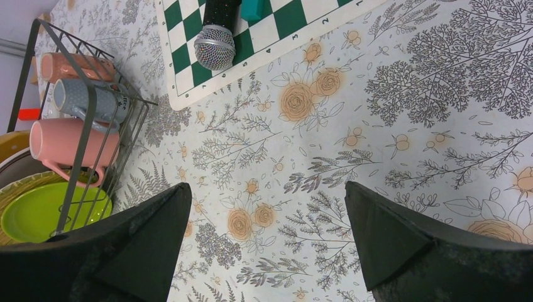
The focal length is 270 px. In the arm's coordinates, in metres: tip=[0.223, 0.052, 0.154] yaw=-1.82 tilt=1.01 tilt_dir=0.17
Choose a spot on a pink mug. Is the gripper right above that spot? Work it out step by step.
Pink mug: at (54, 132)
Going straight down, the gripper lands at: (351, 172)
Gap right in the picture ≈ -0.397 m
Gap up in the picture ≈ 0.055 m
Picture right, in the arm's axes = (cos(yaw), sin(yaw)) = (cos(-1.82), sin(-1.82)) = (-0.247, -0.969)
Picture up, in the arm's axes = (-sin(yaw), cos(yaw)) = (0.969, -0.247)
Move = gap right × picture right + gap up × picture up = -0.397 × (-0.247, -0.969) + 0.055 × (0.969, -0.247) = (0.151, 0.371) m
Target = tip + move = (0.223, 0.052) + (0.151, 0.371) = (0.374, 0.423) m
Length of the move = √(0.151² + 0.371²) = 0.401 m
Lined up (within 0.02 m)? 0.401 ≥ 0.02, so no
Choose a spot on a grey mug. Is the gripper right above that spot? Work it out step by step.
Grey mug: at (71, 94)
Going straight down, the gripper lands at: (351, 172)
Gap right in the picture ≈ -0.366 m
Gap up in the picture ≈ 0.109 m
Picture right, in the arm's axes = (cos(yaw), sin(yaw)) = (cos(-1.82), sin(-1.82)) = (-0.247, -0.969)
Picture up, in the arm's axes = (-sin(yaw), cos(yaw)) = (0.969, -0.247)
Move = gap right × picture right + gap up × picture up = -0.366 × (-0.247, -0.969) + 0.109 × (0.969, -0.247) = (0.196, 0.328) m
Target = tip + move = (0.223, 0.052) + (0.196, 0.328) = (0.419, 0.380) m
Length of the move = √(0.196² + 0.328²) = 0.382 m
Lined up (within 0.02 m)? 0.382 ≥ 0.02, so no
